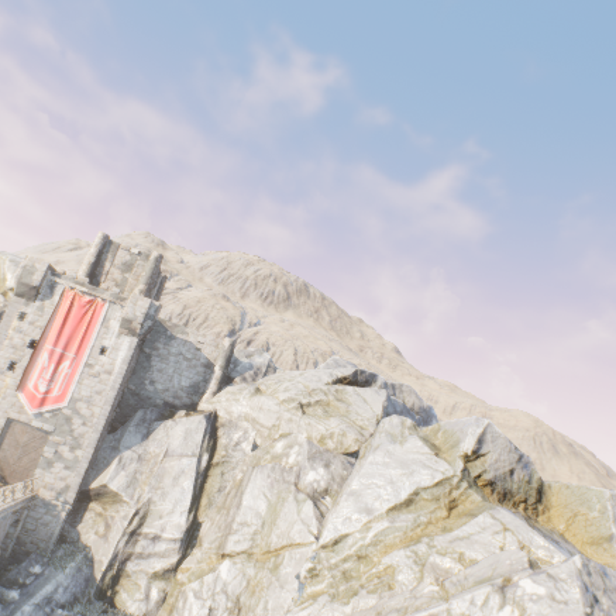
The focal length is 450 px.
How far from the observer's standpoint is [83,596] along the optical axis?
23457mm

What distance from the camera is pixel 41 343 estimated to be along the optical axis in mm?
29263

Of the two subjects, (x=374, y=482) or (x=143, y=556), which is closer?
(x=374, y=482)

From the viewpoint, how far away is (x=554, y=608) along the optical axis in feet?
42.5

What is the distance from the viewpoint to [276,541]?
21782mm

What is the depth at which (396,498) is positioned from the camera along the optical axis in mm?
21502

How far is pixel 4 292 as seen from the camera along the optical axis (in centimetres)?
3274

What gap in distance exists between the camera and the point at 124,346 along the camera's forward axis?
1208 inches

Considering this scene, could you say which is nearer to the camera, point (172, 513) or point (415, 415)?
point (172, 513)

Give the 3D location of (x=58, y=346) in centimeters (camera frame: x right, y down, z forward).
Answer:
(-1723, 270, 2938)

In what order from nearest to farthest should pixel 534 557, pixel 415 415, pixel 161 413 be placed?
pixel 534 557 → pixel 161 413 → pixel 415 415

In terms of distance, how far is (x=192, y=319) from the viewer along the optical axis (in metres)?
71.2

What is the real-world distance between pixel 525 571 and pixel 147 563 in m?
20.5

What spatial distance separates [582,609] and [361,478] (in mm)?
11188

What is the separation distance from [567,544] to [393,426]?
972cm

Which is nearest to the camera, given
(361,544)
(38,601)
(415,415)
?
(361,544)

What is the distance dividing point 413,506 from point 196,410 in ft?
58.6

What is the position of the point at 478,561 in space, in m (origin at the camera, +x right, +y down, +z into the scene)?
(6.17, 9.36, 16.54)

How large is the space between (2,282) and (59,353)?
933 cm

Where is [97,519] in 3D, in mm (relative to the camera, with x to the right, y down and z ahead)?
(-13812, 13941, 27426)

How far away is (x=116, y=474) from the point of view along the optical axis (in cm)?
2841

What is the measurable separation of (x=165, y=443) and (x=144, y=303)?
10006mm

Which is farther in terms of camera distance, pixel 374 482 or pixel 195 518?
pixel 195 518
